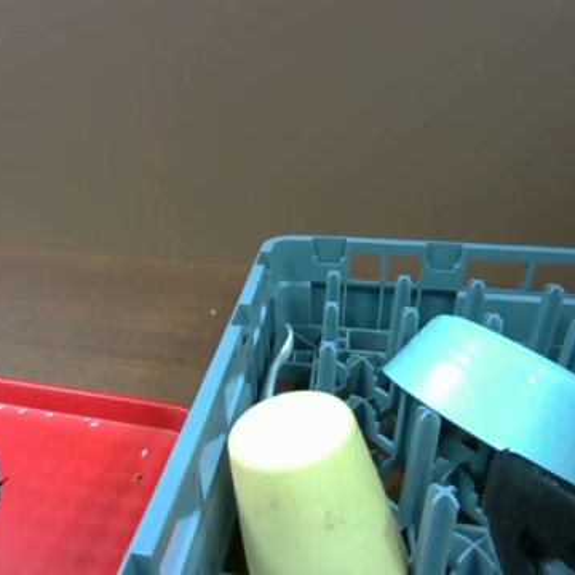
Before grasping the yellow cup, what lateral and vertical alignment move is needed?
right 2.9 centimeters and down 9.4 centimeters
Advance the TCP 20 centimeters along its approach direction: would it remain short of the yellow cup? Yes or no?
no
